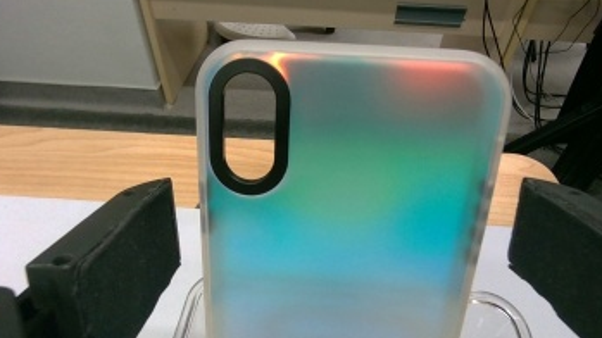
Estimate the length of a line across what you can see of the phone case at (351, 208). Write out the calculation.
Physical size ~ 7.3 cm
Opposite edges: (200, 208), (487, 208)
Size in pixels = 487 - 200 = 287 px
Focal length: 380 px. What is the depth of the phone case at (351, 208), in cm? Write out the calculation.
Distance from the camera = focal length * physical size / size in pixels = 380 * 7.3 / 287 = 9.7 cm
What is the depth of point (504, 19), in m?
1.151
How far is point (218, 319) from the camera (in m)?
0.112
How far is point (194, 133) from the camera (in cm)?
131.7
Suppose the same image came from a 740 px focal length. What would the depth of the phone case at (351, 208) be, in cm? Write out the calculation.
Distance from the camera = focal length * physical size / size in pixels = 740 * 7.3 / 287 = 18.8 cm
